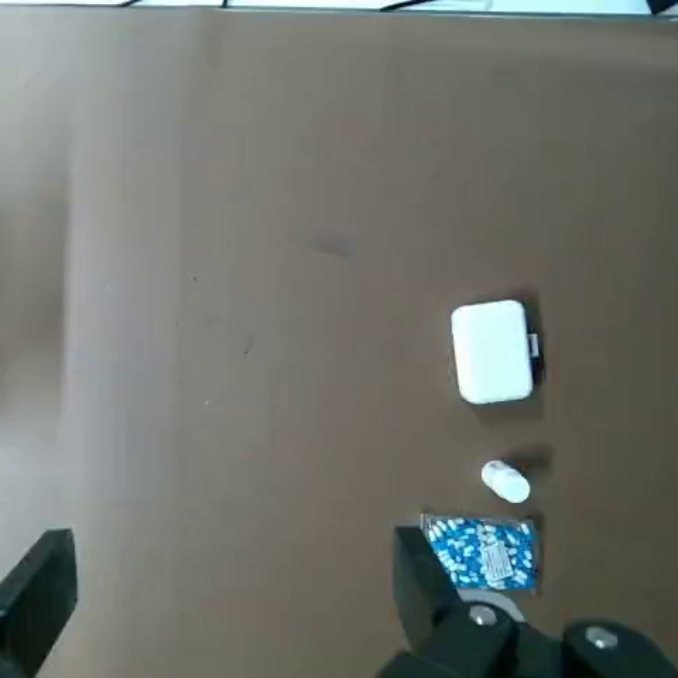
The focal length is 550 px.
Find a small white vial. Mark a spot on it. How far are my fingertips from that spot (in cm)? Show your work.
Where the fingertips would meet: at (238, 533), depth ≈ 15.6 cm
Small white vial: at (507, 483), depth ≈ 58.7 cm
Forward = object depth − fingertip depth = 58.7 − 15.6 = 43.1 cm
Right of the fingertips ≈ 26.6 cm
Down from the fingertips ≈ 9.9 cm
Distance = √(forward² + right² + down²) = √(43.1² + 26.6² + 9.9²) = 51.6 cm
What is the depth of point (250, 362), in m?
0.63
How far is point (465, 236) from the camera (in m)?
0.62
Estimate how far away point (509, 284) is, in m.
0.62
